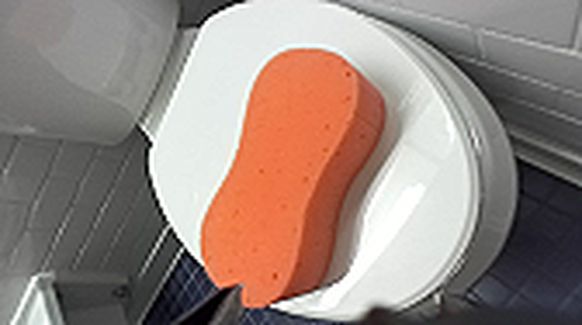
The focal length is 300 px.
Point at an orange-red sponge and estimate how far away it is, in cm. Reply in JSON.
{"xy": [292, 174], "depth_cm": 24.5}
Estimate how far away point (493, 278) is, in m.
0.565
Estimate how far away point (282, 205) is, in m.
0.246
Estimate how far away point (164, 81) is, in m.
0.547
